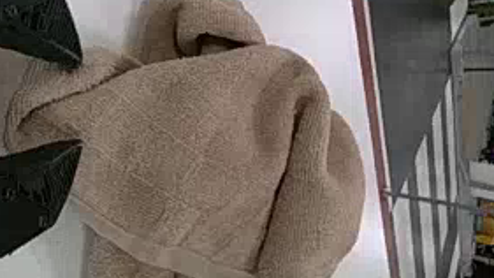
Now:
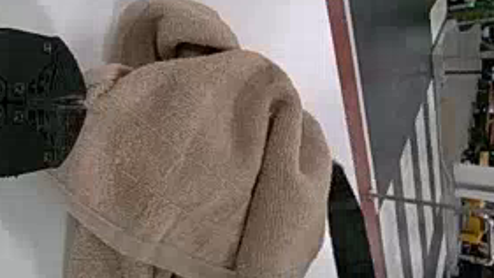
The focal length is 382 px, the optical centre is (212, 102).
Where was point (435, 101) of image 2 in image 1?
[452, 98]
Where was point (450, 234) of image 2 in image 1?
[465, 235]
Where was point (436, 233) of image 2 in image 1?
[450, 233]
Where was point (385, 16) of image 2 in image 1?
[404, 11]
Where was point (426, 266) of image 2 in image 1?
[439, 266]
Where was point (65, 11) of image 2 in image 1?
[88, 4]
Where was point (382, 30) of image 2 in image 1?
[400, 26]
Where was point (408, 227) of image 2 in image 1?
[422, 227]
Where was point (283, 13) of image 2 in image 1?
[309, 7]
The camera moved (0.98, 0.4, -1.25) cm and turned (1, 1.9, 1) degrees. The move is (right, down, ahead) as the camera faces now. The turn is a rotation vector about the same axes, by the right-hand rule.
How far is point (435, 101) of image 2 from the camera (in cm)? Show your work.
Match in image 1: (452, 98)
Lens distortion: small
Corrected for the turn = (452, 98) rotated by (-1, -1.9, -1) degrees = (435, 101)
Shift in x = 435 - 435 = 0 px, too small to triangulate
Depth: about 603.3 cm
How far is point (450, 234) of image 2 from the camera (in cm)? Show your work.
Match in image 1: (465, 235)
Lens distortion: small
Corrected for the turn = (465, 235) rotated by (-1, -1.9, -1) degrees = (451, 235)
Shift in x = 451 - 450 = 1 px, too small to triangulate
Depth: about 714.3 cm
